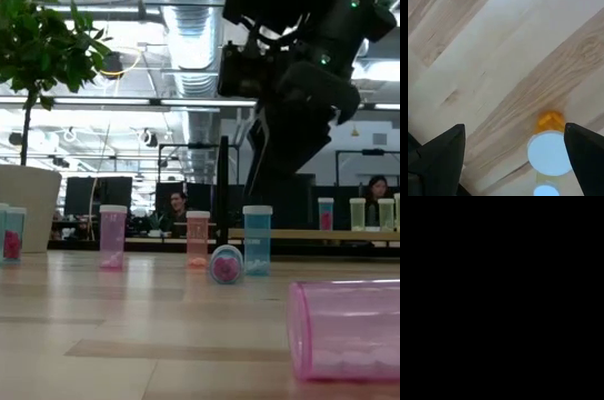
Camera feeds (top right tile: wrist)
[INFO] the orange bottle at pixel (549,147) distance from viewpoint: 19.0 cm
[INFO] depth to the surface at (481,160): 28.9 cm
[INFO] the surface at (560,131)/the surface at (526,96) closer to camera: the surface at (560,131)
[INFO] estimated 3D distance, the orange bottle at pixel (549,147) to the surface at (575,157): 9.7 cm
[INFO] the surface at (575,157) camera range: 9.6 cm
